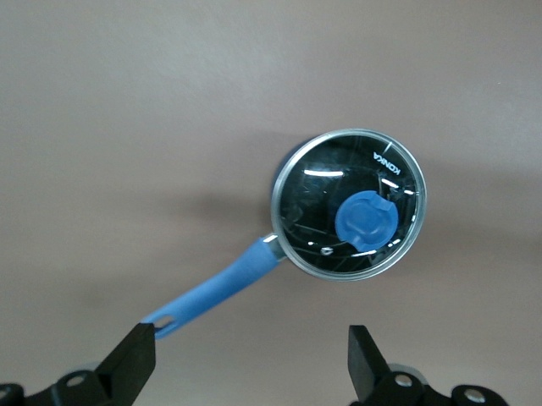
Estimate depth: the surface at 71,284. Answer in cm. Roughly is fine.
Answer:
Its depth is about 43 cm.
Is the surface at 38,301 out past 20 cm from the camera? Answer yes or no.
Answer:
yes
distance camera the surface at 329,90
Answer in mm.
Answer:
That's 404 mm.
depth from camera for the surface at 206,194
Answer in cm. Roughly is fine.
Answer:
About 42 cm.
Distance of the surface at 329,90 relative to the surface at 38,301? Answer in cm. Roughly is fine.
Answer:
Somewhere around 46 cm.
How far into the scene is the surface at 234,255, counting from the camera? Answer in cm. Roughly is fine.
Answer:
That's 44 cm.
